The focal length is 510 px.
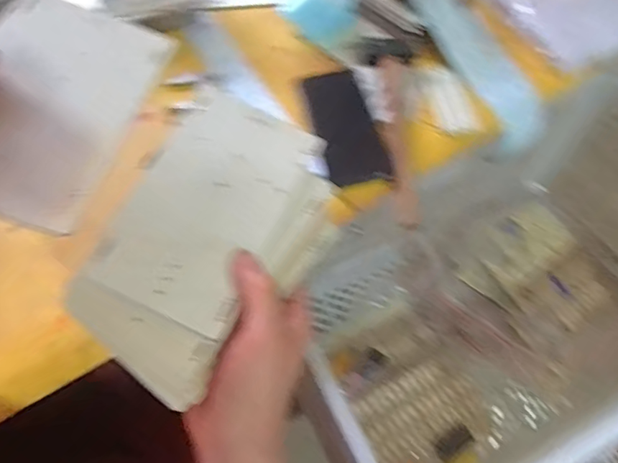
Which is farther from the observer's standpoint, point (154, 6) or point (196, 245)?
point (154, 6)

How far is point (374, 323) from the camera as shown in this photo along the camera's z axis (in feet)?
2.939

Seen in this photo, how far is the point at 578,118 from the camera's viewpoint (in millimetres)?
892

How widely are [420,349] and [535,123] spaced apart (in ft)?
1.348

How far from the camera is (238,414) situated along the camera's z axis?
0.307 metres

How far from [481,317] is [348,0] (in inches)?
21.34

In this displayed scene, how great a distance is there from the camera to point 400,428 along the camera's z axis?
793mm

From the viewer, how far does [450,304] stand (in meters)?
0.874

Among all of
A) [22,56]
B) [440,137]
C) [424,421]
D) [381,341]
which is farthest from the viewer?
[381,341]

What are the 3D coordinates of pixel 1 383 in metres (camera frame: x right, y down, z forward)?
(-0.266, 0.132, 0.444)

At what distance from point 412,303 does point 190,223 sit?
627 millimetres

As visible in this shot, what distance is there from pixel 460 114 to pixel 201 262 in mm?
416

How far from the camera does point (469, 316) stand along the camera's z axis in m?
0.864

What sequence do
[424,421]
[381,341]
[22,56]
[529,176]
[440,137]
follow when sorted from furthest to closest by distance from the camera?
[529,176], [381,341], [424,421], [440,137], [22,56]

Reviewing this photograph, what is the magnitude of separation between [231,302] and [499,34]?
1.689ft

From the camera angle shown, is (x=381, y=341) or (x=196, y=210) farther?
(x=381, y=341)

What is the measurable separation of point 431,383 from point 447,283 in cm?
17.1

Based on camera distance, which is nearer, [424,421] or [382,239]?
[424,421]

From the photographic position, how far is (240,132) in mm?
377

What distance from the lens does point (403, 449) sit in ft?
2.571

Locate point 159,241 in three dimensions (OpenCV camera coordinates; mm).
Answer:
(-98, 7, 336)

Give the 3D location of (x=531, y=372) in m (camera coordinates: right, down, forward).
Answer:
(0.365, 0.231, 0.840)

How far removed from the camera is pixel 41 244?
504 millimetres
